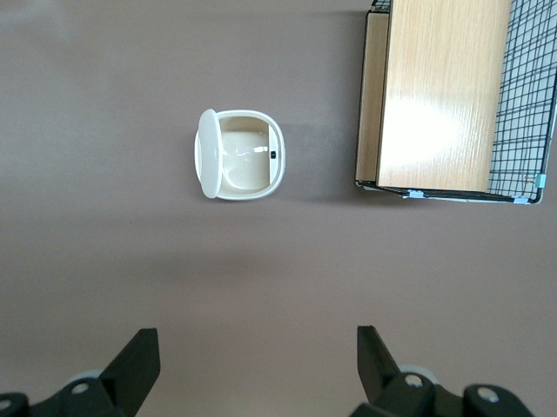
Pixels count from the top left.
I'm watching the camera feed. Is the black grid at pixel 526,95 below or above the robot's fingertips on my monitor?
above
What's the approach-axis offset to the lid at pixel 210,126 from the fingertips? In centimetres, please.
~34 centimetres
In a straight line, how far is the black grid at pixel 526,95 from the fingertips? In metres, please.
~0.44 metres
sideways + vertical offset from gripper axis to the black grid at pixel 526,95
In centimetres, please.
right 31 centimetres and up 16 centimetres
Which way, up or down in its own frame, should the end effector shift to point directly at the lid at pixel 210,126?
up
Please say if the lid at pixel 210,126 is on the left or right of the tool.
left
